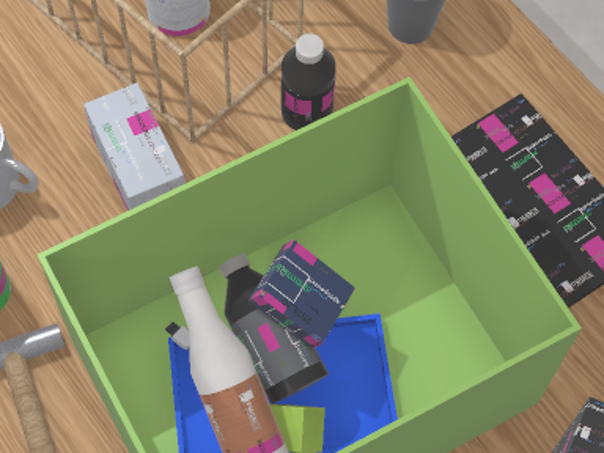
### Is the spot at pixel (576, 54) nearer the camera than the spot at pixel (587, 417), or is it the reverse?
the spot at pixel (587, 417)

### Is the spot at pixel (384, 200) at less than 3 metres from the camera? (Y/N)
Y

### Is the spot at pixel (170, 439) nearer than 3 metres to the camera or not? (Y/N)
Y

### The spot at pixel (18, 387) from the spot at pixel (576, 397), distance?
0.6 metres

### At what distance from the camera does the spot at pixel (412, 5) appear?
1.5 metres

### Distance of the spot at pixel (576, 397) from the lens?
1.4 metres

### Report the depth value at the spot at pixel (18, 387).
1.4 metres

